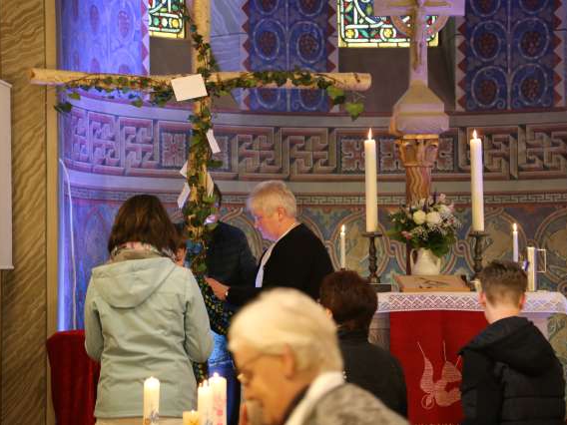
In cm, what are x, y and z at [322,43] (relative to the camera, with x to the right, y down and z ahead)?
(34, -147, 1445)

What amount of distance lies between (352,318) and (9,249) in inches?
122

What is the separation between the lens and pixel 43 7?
8.47m

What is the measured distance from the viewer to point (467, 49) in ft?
46.8

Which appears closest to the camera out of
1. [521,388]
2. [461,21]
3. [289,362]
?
[289,362]

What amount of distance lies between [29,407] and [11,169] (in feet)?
3.90

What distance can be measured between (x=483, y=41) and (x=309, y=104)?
5.26ft

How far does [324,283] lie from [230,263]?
2853 mm

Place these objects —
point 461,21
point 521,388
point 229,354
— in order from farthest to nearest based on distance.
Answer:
point 461,21 > point 229,354 > point 521,388

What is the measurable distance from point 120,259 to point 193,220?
223 cm

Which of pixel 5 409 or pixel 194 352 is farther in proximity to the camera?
pixel 5 409

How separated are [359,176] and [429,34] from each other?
291 centimetres

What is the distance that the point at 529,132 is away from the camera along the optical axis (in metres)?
13.8

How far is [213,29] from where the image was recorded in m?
14.1

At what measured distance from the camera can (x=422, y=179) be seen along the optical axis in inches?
430

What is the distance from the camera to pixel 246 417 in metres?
4.03

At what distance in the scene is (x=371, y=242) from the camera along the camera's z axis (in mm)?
9010

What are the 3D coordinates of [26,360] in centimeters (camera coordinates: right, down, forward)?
(-128, 74, 828)

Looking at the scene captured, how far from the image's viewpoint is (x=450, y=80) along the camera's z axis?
47.1 ft

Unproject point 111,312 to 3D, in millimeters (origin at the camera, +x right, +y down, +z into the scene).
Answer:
(-607, 354, 5867)

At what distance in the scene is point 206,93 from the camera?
8.23m

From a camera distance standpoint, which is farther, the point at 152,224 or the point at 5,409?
the point at 5,409

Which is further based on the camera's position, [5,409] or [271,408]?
[5,409]
